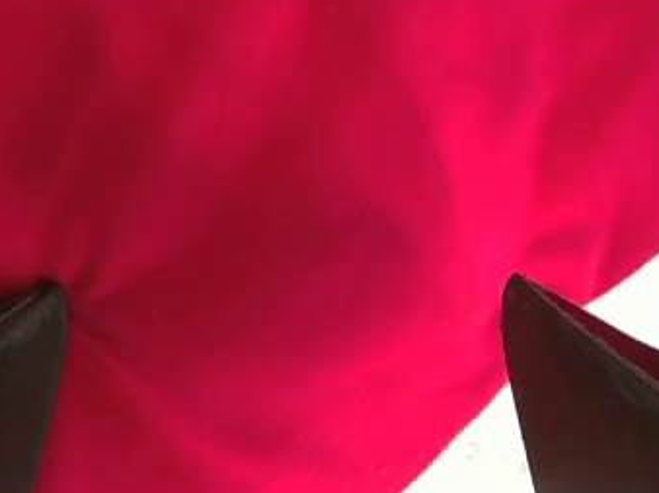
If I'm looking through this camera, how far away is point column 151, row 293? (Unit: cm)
Maybe 14.9 cm.
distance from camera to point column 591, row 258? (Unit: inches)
Its depth is about 8.2 in.
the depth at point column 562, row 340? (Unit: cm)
Around 11.8 cm.
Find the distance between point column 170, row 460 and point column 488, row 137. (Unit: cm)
It comes to 9.9 cm.
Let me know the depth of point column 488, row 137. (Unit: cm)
I'd estimate 17.4 cm.
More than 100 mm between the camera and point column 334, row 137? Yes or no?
Yes
